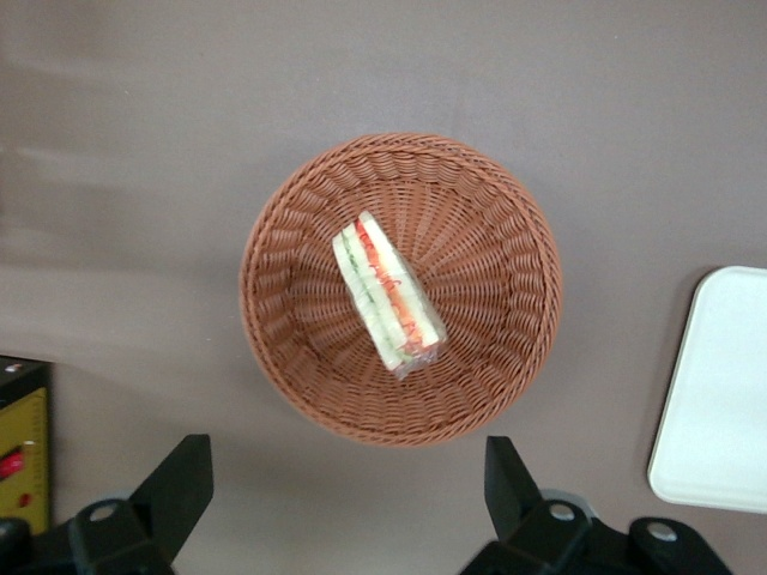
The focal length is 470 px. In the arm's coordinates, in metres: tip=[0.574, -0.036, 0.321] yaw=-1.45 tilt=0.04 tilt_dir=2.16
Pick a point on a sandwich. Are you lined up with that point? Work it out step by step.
Sandwich: pixel (386, 294)
Going straight down, the gripper lands at: (378, 311)
Error right in the picture: about 0.007 m
Error up in the picture: about 0.012 m
Picture right, in the arm's axes = (cos(yaw), sin(yaw)) = (cos(-1.45), sin(-1.45)) = (0.121, -0.993)
Picture up, in the arm's axes = (-sin(yaw), cos(yaw)) = (0.993, 0.121)
Move = error right * picture right + error up * picture up = 0.007 * (0.121, -0.993) + 0.012 * (0.993, 0.121) = (0.013, -0.005) m
New position = tip + move = (0.574, -0.036) + (0.013, -0.005) = (0.587, -0.041) m
Length of the move = sqrt(0.013^2 + (-0.005)^2) = 0.014 m
Lined up (within 0.02 m)? 0.014 < 0.02, so yes
